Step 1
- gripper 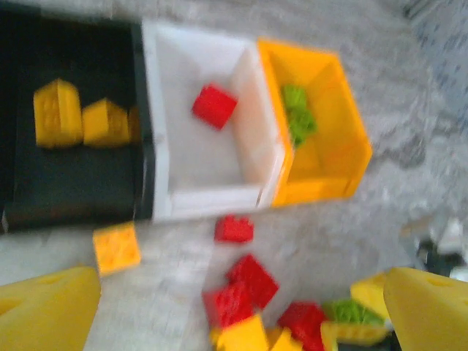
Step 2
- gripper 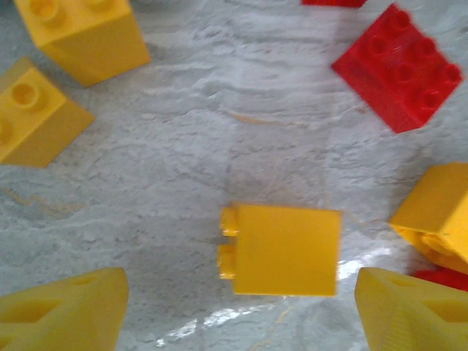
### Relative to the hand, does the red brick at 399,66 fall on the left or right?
right

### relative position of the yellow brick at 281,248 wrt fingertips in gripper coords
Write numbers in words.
right fifteen millimetres; up three millimetres; forward fourteen millimetres

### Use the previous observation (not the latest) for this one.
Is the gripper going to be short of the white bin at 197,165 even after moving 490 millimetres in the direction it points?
no

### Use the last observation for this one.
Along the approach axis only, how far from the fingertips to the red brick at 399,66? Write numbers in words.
sixty-two millimetres

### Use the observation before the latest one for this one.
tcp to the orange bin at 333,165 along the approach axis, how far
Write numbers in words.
two hundred seventy-five millimetres

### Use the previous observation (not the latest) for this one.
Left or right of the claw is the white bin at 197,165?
left

